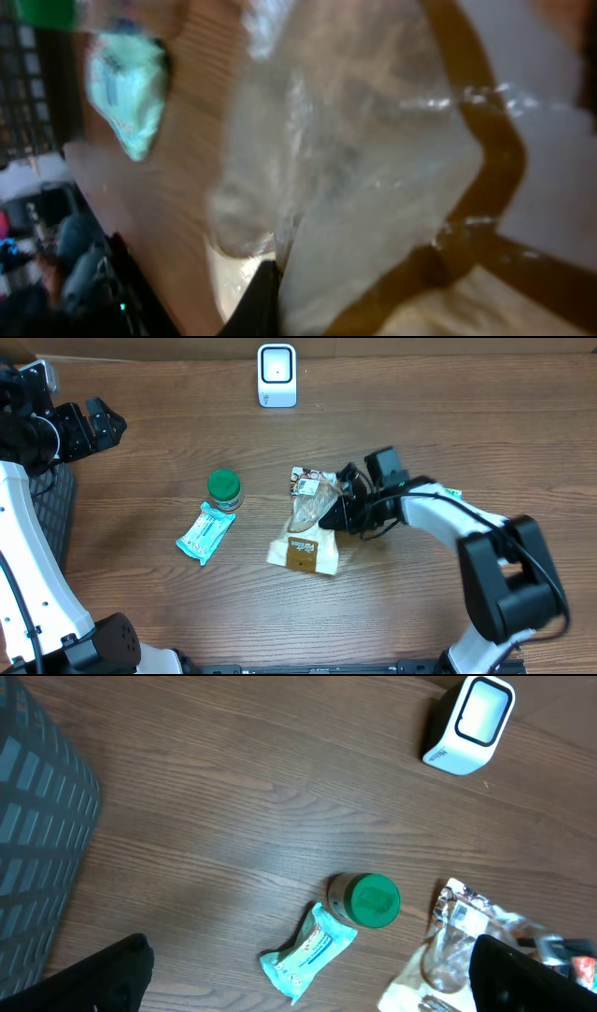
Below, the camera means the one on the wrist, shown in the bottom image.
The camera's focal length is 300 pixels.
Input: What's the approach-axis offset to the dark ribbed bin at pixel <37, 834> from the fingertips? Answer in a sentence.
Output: Along where the gripper points, the separation between its tips and the dark ribbed bin at pixel <37, 834> is 15.1 centimeters.
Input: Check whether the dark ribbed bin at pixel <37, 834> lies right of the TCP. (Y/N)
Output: N
